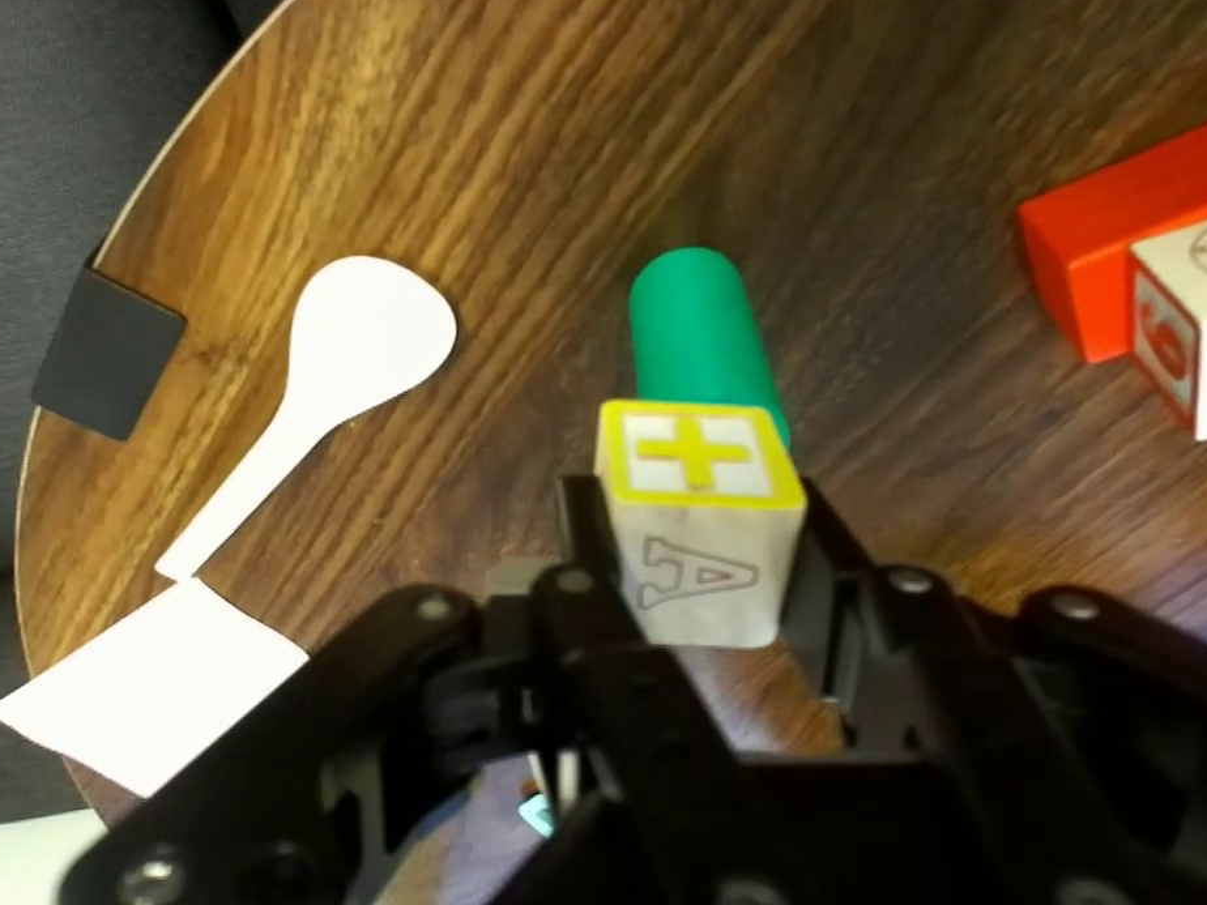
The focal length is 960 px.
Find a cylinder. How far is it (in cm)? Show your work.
Pixel: (698, 332)
Endpoints: (637, 374), (759, 337)
Apparent size = √((759 - 637)² + (374 - 337)²) = 127 px
Actual size ≈ 2.7 cm
Depth = focal length · actual size / apparent size = 960 · 2.7 / 127 = 20.4 cm
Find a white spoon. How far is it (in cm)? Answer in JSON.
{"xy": [363, 336], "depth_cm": 23.7}
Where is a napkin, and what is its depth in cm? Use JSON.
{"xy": [156, 688], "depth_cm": 34.7}
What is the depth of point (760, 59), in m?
0.20
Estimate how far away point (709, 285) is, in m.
0.21
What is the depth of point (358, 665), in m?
0.11
